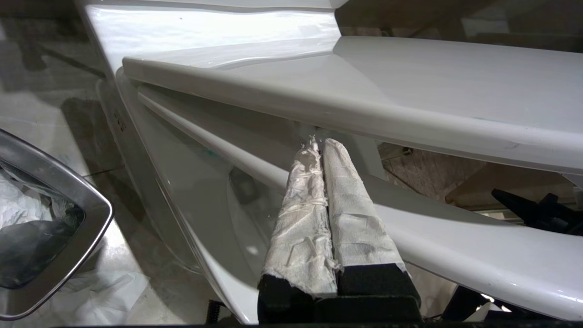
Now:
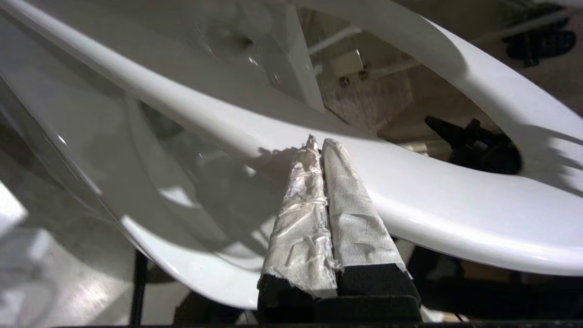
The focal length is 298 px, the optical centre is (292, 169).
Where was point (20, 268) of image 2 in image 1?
[122, 305]
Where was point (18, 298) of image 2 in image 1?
out of view
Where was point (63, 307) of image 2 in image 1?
out of view
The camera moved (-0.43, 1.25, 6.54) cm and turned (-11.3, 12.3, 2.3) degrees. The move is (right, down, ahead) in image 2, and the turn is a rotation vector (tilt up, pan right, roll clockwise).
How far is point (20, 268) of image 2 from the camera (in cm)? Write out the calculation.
Same point in image 1: (122, 305)
Lens distortion: small
Corrected for the turn = (122, 305) rotated by (11.3, -12.3, -2.3) degrees = (47, 262)
Shift in x = 47 - 20 = 27 px
Pixels from centre = 47 - 292 = -245 px
Depth = (focal length * move right - pixels from centre * move ahead) / shift = (298 * (-0.43) - (-245) * 6.54) / 27 = (-128.14 - (-1602.3)) / 27 = 1474.16 / 27 = 54.6 cm
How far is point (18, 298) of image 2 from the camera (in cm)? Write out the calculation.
Same point in image 1: out of view, so can't triangulate
Estimated depth: about 53.5 cm
